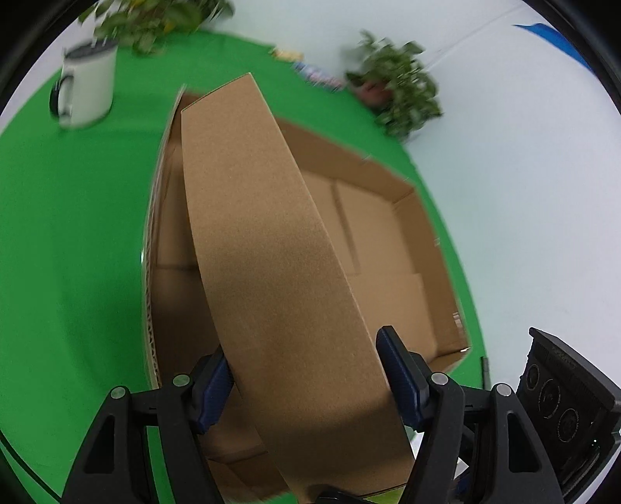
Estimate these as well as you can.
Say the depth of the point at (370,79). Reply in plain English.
From the viewpoint of this photo, the point at (370,79) is 77.1 cm away.
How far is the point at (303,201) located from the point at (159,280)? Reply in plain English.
Taking depth into account, the point at (303,201) and the point at (159,280) are 17.3 cm apart.
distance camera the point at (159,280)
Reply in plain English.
Relative to the camera, the point at (159,280) sits at a depth of 19.7 cm.
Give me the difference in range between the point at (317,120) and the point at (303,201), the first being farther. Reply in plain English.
The depth offset of the point at (317,120) relative to the point at (303,201) is 43.9 cm.
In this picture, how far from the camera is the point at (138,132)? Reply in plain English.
Measured from the camera, the point at (138,132) is 23.9 cm away.
